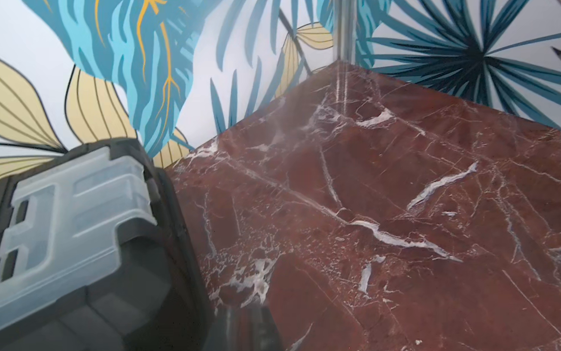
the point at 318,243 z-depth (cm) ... 37.5
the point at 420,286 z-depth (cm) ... 33.4
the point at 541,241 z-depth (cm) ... 35.7
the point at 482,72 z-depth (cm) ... 55.1
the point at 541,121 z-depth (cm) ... 53.6
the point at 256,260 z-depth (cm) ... 36.5
